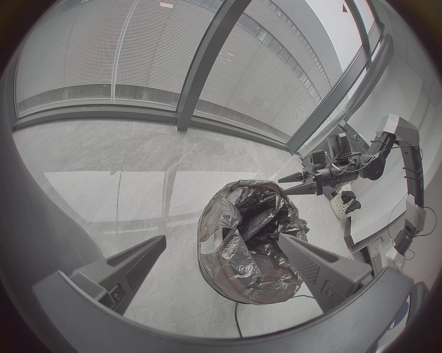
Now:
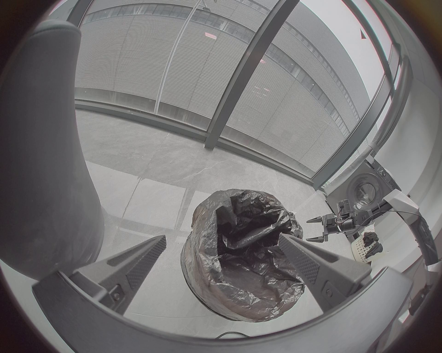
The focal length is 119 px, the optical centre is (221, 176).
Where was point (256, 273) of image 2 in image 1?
[263, 254]
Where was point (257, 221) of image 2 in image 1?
[254, 208]
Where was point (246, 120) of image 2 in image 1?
[218, 92]
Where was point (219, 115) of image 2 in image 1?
[188, 92]
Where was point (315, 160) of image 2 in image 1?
[288, 124]
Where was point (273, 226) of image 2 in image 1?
[272, 214]
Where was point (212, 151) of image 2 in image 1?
[187, 133]
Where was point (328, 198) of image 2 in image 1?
[304, 161]
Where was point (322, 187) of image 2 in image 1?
[298, 151]
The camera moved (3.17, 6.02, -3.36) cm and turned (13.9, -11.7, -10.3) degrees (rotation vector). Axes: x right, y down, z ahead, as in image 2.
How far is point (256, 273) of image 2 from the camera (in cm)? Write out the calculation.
In image 1: (263, 254)
Lens distortion: too large to triangulate
Estimated depth ≈ 22.5 cm
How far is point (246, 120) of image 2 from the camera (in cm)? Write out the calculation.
In image 1: (218, 92)
Lens distortion: too large to triangulate
Estimated depth ≈ 83.7 cm
